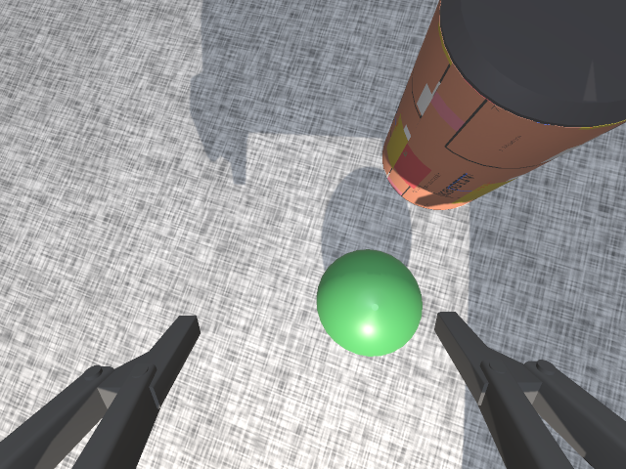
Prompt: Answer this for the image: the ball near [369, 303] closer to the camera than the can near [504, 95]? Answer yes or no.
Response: No.

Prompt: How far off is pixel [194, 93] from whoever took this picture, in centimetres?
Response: Approx. 20.6 centimetres.

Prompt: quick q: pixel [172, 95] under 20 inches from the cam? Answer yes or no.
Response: Yes.

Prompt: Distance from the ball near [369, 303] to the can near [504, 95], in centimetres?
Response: Approx. 8.8 centimetres.

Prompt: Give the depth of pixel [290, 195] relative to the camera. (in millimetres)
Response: Approx. 188 millimetres.

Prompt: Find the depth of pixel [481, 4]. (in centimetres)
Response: Approx. 7.6 centimetres.

